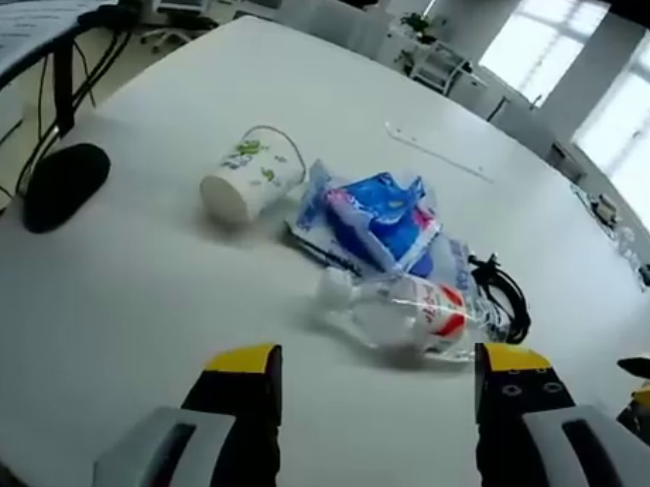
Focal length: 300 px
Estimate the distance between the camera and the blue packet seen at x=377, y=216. Approximately 26.2 centimeters.
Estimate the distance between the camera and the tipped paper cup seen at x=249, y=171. Approximately 22.3 centimeters.
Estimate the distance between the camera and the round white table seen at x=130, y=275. Approximately 18.7 centimeters.
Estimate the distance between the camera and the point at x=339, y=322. Approximately 23.5 centimeters.
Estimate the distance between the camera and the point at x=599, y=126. Approximately 171.1 centimeters.
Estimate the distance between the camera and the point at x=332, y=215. Approximately 28.0 centimeters.
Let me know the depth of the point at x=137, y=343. Approximately 16.2 centimeters.
